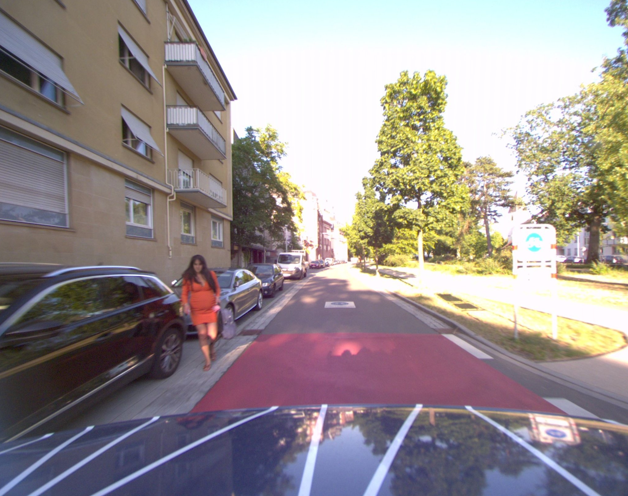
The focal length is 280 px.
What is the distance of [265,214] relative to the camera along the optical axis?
22825mm

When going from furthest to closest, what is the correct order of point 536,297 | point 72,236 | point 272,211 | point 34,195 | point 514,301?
point 272,211, point 536,297, point 514,301, point 72,236, point 34,195

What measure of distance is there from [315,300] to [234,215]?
15.2 m

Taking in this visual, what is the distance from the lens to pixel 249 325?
7.39 m

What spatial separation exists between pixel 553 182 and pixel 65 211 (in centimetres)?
4183

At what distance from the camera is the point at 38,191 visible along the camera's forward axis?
746cm

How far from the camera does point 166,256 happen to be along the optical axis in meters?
12.8

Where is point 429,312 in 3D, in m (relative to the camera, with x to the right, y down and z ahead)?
(3.47, 1.94, 8.11)

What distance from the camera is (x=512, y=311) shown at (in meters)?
7.90

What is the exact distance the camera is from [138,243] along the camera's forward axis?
10974mm

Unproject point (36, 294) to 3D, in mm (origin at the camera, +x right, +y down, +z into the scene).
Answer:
(-2397, 405, 2505)

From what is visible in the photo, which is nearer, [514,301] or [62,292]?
[62,292]

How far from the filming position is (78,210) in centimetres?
837

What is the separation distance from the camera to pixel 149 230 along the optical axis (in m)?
11.9

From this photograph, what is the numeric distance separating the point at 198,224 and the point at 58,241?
338 inches

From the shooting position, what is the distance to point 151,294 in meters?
3.91

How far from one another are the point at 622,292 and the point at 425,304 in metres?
7.06

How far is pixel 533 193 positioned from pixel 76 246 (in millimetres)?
46551

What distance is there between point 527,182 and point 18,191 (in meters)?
46.1

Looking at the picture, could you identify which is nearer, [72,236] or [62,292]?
[62,292]

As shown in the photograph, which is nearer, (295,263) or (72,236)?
(72,236)

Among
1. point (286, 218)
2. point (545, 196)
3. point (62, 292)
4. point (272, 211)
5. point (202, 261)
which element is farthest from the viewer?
point (545, 196)

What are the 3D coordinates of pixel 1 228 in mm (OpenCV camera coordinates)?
(-6719, -398, 6351)
